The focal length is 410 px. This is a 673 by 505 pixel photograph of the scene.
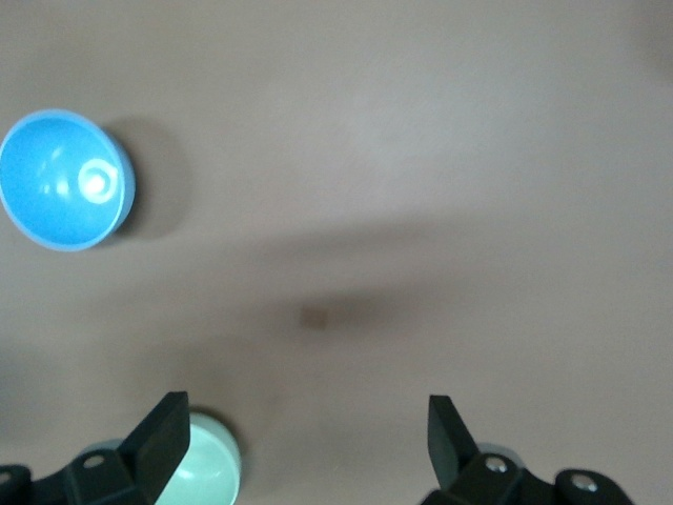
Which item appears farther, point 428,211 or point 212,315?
point 212,315

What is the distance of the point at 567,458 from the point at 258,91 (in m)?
0.533

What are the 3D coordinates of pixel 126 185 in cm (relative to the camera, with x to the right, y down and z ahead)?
(-21.2, -6.8, 40.3)

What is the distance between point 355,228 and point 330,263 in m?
0.047

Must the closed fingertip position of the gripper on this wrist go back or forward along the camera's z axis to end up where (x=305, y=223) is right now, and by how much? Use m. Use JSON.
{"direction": "forward", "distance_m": 0.277}

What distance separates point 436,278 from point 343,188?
0.455ft

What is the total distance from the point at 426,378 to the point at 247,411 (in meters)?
0.216

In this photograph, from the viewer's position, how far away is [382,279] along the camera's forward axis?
0.444m

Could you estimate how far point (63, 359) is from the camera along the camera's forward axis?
49.6 cm

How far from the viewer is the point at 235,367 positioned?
47.8 centimetres

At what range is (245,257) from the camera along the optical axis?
0.453 metres

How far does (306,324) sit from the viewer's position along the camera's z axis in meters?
0.461

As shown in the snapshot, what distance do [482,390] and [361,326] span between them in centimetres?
15.5

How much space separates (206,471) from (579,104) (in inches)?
22.64

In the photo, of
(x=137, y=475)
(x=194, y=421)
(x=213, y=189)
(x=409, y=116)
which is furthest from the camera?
(x=194, y=421)

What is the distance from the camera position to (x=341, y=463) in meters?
0.489

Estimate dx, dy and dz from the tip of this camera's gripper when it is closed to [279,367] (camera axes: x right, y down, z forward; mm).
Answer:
(-59, 72, 309)

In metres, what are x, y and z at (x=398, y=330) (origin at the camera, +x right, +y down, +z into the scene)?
(0.065, 0.085, 0.453)

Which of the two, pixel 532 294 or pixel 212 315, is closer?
pixel 532 294

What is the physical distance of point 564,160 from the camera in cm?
40.6

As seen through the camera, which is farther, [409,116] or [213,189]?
[213,189]

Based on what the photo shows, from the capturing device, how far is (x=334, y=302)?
17.84 inches

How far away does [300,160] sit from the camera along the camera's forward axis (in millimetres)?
429

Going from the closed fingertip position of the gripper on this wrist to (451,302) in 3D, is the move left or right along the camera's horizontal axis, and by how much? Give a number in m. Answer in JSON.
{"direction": "right", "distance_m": 0.133}

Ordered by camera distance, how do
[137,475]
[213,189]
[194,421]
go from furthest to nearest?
[194,421] > [213,189] > [137,475]

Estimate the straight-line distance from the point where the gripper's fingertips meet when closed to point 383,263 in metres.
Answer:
0.287

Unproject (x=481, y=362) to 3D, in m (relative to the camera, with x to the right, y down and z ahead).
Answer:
(0.158, 0.120, 0.451)
